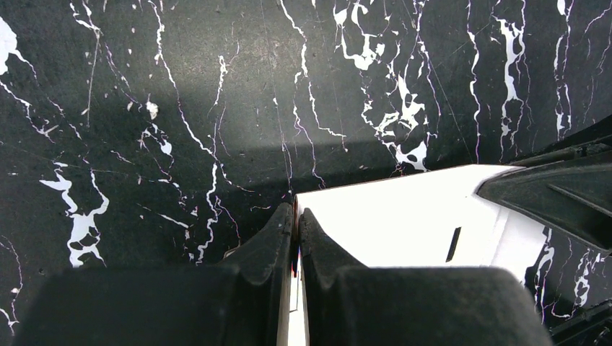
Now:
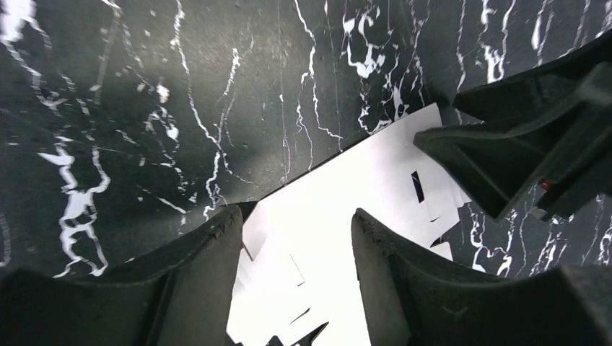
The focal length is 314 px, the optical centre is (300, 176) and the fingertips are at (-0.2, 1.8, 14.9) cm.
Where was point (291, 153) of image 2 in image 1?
[291, 157]
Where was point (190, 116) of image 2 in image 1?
[182, 130]
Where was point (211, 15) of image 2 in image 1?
[192, 25]
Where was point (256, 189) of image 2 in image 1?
[259, 197]
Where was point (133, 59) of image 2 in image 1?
[119, 79]
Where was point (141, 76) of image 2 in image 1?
[128, 94]
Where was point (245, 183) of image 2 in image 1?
[247, 192]
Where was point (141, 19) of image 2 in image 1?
[122, 38]
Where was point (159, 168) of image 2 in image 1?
[157, 184]
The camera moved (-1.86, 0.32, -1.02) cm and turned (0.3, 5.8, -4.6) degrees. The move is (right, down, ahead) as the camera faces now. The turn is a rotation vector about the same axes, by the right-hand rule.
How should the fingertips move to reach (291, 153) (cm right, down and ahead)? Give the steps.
Same point in image 1: (291, 157)
Lens distortion: small
Without the rotation = (291, 157) rotated by (-0.3, -5.8, 4.6) degrees = (261, 157)
Parallax in x = 261 - 291 = -30 px
Pixels from centre = 261 - 300 = -39 px
Depth = (focal length × move right - pixels from centre × move ahead) / parallax = (314 × (-1.86) - (-39) × (-1.02)) / (-30) = (-584.04 - 39.78) / (-30) = -623.82 / (-30) = 20.8 cm
Right of the camera = (x - centre x) × depth / focal length = (291 - 300) × 20.8 / 314 = -0.6 cm
Down from the camera = (y - centre y) × depth / focal length = (153 - 176) × 20.8 / 314 = -1.5 cm
From the fingertips = (right, down, depth) - fingertips = (-0.6, -1.5, 20.8) - (-0.2, 1.8, 14.9) = (-0.4, -3.3, 5.9) cm
Would closing now pinch that exact spot? no
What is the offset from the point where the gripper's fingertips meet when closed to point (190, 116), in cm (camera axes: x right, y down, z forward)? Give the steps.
Same point in image 1: (182, 130)
Lens distortion: small
Without the rotation = (182, 130) rotated by (-0.3, -5.8, 4.6) degrees = (149, 119)
Parallax in x = 149 - 190 = -41 px
Pixels from centre = 149 - 300 = -151 px
Depth = (focal length × move right - pixels from centre × move ahead) / parallax = (314 × (-1.86) - (-151) × (-1.02)) / (-41) = (-584.04 - 154.02) / (-41) = -738.06 / (-41) = 18.0 cm
Right of the camera = (x - centre x) × depth / focal length = (190 - 300) × 18.0 / 314 = -6.3 cm
Down from the camera = (y - centre y) × depth / focal length = (116 - 176) × 18.0 / 314 = -3.4 cm
From the fingertips = (right, down, depth) - fingertips = (-6.3, -3.4, 18.0) - (-0.2, 1.8, 14.9) = (-6.1, -5.2, 3.1) cm
Would closing now pinch that exact spot? no
